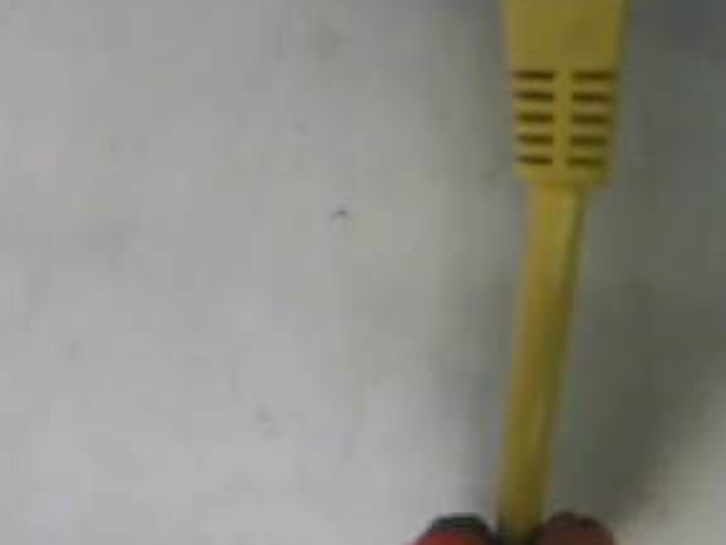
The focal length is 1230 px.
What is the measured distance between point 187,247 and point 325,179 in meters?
0.017

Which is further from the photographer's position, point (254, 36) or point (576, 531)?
point (254, 36)

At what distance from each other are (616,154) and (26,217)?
0.207ft

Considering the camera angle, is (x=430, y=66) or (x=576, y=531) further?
(x=430, y=66)

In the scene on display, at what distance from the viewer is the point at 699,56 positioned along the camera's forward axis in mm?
126

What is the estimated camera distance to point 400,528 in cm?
13.7

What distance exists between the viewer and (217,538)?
0.140 m

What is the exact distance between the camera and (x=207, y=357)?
137 millimetres

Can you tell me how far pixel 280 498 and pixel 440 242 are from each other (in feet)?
0.111

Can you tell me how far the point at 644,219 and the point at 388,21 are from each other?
0.034 metres

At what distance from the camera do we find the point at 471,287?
0.133 m

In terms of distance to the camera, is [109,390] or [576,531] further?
[109,390]

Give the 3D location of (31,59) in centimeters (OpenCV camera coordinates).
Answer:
(-3.4, -2.2, 13.5)

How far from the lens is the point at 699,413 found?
0.131m

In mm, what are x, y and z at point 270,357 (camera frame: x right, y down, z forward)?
(-10, 9, 136)

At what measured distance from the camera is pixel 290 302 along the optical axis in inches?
5.33

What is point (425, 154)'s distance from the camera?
13.1cm

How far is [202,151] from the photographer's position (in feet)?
0.440

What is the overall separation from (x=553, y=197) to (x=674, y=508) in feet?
0.137

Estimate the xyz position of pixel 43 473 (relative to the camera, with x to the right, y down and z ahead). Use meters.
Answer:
(-0.035, 0.022, 0.142)
